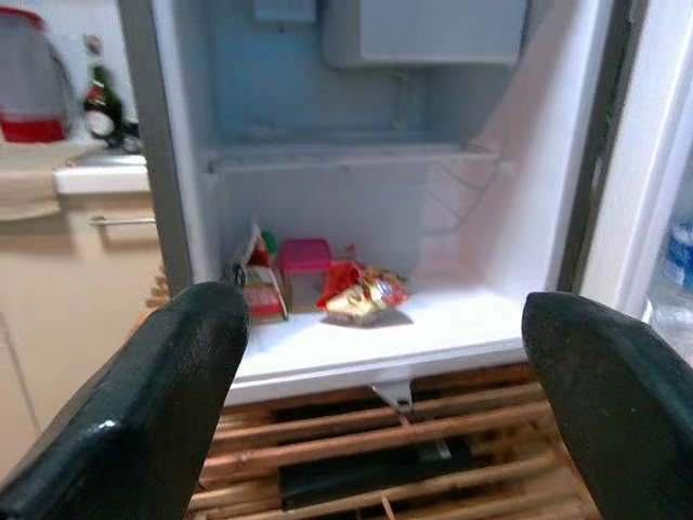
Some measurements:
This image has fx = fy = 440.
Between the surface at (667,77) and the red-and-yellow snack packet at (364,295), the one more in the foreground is the surface at (667,77).
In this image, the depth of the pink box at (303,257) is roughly 0.52 meters.
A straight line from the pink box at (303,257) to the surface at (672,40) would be 0.39 meters long.
